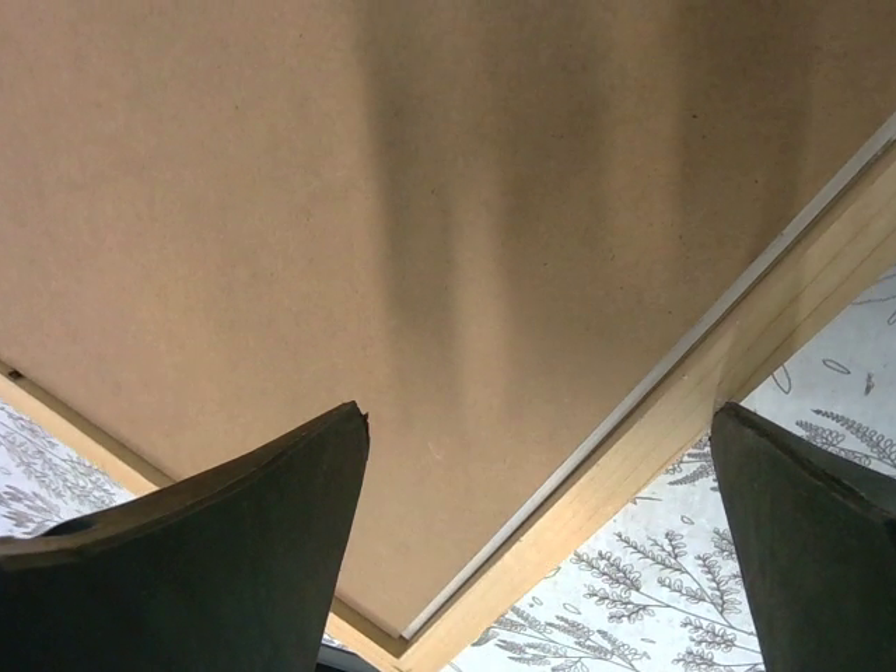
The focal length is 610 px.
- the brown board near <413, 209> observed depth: 15.8 cm.
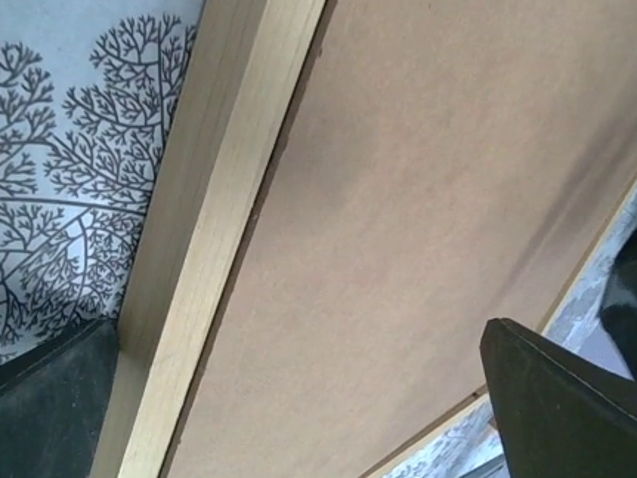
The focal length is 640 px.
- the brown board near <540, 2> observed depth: 20.5 cm.
